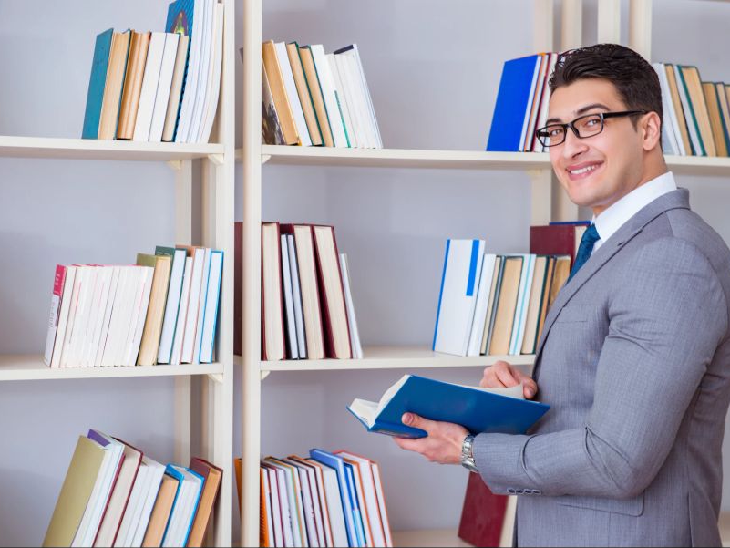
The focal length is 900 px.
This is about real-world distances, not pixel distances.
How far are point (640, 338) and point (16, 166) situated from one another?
1.65 meters

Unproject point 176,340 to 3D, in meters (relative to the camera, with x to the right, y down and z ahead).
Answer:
(-0.42, 0.15, 2.00)

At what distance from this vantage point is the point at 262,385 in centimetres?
249

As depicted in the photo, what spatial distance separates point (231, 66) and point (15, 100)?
0.63 meters

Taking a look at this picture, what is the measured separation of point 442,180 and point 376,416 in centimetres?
126

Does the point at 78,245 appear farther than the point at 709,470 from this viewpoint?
Yes

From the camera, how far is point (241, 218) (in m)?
2.42

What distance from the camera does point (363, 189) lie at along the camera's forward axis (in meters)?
2.53

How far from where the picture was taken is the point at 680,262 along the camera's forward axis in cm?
131

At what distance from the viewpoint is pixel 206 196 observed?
230 centimetres

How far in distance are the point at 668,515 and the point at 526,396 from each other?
289mm

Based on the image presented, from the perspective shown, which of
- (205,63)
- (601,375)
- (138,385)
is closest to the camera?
(601,375)

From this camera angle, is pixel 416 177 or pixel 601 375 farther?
pixel 416 177

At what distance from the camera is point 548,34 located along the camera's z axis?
2.55 metres

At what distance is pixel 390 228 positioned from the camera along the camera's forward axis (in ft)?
8.38

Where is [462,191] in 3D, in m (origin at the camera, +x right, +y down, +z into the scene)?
(0.28, -0.24, 2.61)

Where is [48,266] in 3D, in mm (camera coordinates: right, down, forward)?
(-803, -19, 2303)

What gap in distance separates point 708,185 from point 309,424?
1.42 m

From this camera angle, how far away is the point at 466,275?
2.20 meters

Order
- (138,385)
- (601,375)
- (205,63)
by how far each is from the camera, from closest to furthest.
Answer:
(601,375), (205,63), (138,385)

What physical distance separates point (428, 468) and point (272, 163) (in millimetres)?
983

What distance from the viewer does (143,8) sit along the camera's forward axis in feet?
7.75
